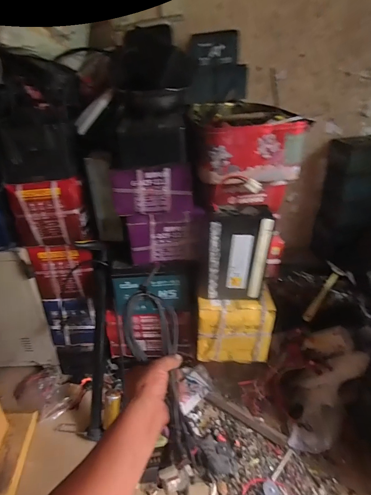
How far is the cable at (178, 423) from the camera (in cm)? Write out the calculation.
Edge pixels: (144, 285), (174, 493)
True size ~ 36.5 cm
Apparent size = sqrt((174 - 144)**2 + (493 - 285)**2) = 210 px
Focal length ~ 300 px
Depth = focal length * true size / apparent size = 300 * 36.5 / 210 = 52.1 cm
